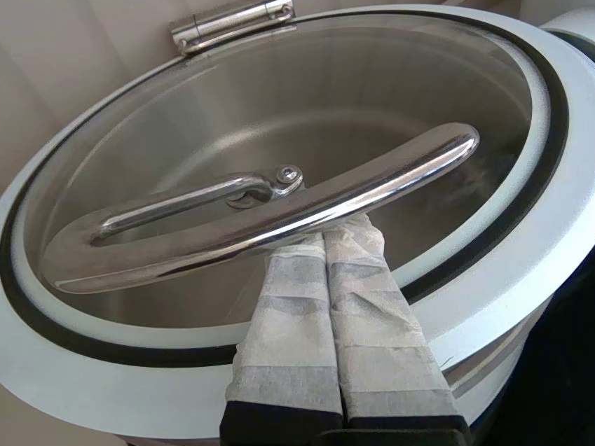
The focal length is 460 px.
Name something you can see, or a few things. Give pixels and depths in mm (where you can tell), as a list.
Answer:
- steel bracket (231, 18): 408 mm
- steel wire handle (265, 227)

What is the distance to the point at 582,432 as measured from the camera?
0.278m

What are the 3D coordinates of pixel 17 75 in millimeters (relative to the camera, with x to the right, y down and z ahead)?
(-241, -126, 385)

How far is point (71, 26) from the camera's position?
388mm

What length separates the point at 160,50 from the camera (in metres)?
0.435

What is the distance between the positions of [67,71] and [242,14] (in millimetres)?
165

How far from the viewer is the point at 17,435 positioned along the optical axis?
0.330 metres

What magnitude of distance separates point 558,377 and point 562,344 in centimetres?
2.5

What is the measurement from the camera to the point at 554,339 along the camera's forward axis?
0.318 metres

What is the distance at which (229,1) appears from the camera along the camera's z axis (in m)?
0.443

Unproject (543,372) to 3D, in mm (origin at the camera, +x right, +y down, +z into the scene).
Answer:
(161, 99, 303)

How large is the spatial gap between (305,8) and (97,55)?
0.698 feet

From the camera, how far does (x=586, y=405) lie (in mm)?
287

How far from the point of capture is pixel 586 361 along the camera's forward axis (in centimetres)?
30.5
